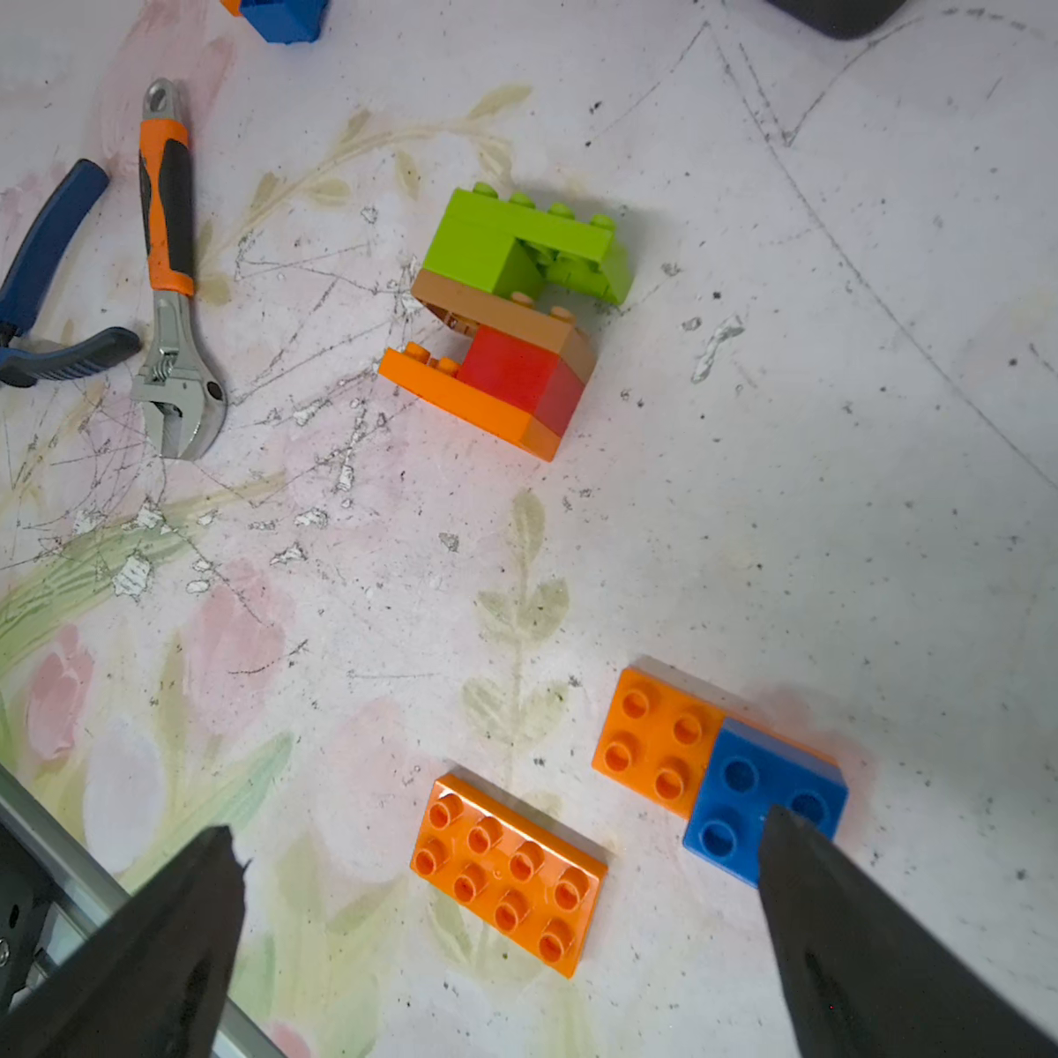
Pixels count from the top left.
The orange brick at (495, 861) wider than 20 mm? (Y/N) Y
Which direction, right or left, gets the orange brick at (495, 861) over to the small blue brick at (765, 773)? Right
